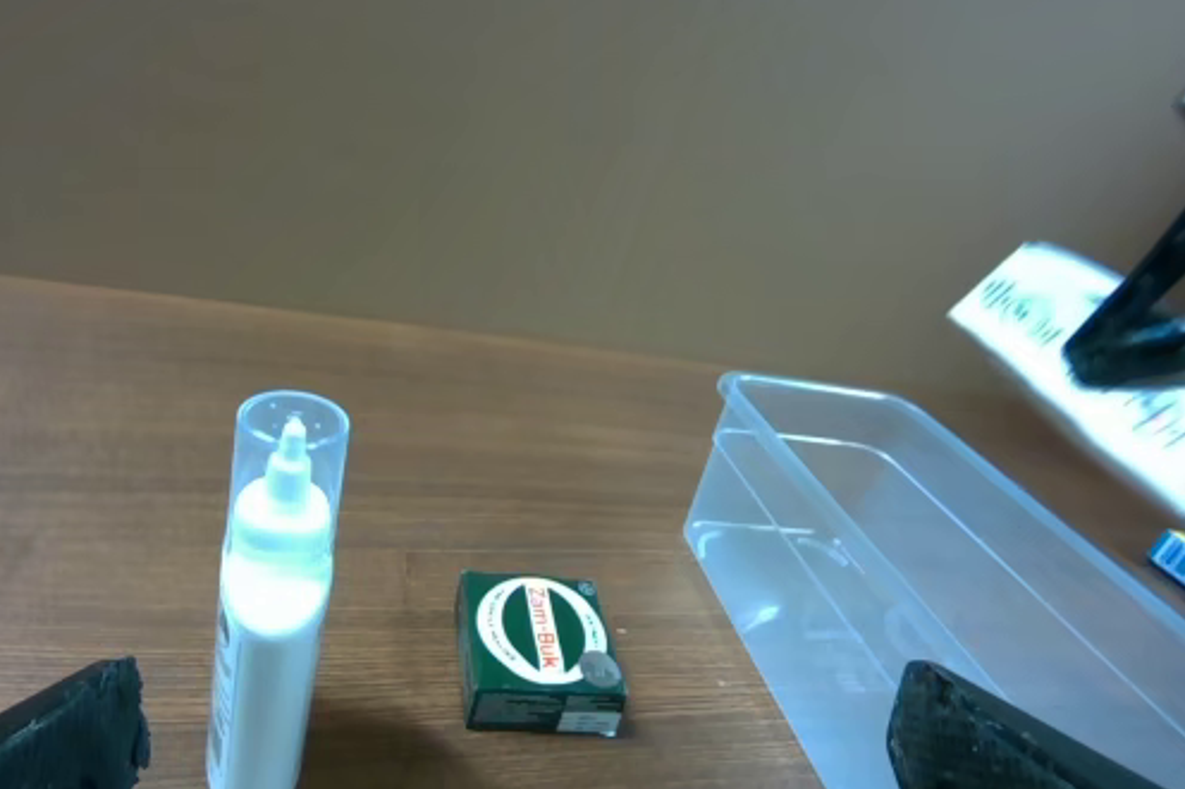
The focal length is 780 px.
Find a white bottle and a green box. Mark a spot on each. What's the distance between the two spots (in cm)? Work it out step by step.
White bottle: pixel (295, 426), depth ≈ 20.3 cm
Green box: pixel (545, 684), depth ≈ 29.9 cm
Offset across the image ≈ 12.1 cm
Depth offset = 29.9 - 20.3 = 9.6 cm
Total distance = sqrt(offset across the image^2 + depth offset^2) = sqrt(12.1^2 + 9.6^2) = 15.4 cm
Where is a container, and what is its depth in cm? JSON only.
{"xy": [837, 553], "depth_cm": 30.7}
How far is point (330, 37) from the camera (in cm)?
49.5
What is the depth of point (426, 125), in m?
0.536
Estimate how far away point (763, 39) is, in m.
0.551
